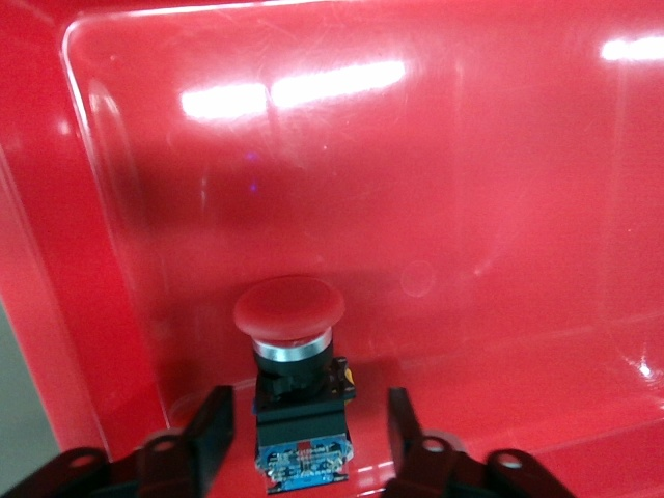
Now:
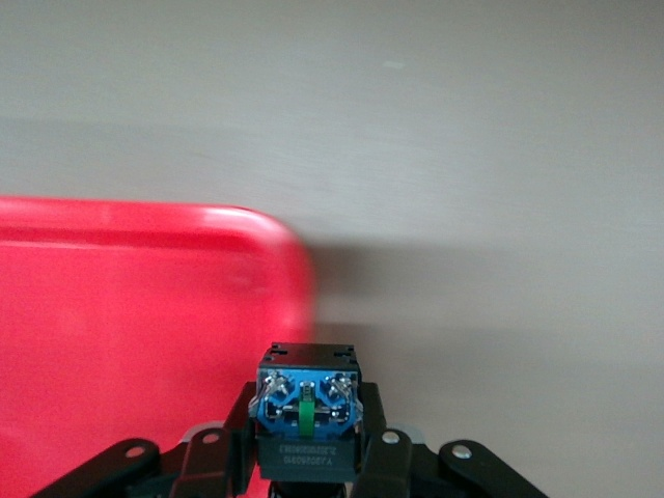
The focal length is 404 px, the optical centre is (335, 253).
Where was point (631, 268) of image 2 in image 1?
out of view
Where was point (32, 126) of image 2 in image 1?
out of view
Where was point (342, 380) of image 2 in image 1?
moved
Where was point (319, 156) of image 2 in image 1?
out of view
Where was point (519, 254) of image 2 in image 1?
out of view
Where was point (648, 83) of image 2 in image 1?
out of view
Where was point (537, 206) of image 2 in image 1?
out of view
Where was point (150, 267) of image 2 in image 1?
out of view
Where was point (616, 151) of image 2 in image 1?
out of view
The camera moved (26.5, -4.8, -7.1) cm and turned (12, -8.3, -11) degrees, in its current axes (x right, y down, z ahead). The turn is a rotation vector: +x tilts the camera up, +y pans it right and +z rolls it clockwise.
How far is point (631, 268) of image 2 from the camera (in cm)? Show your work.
In image 1: out of view, so can't triangulate
Estimated depth ≈ 22.3 cm
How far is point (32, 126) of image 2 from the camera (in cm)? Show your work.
In image 1: out of view, so can't triangulate
Estimated depth ≈ 21.5 cm
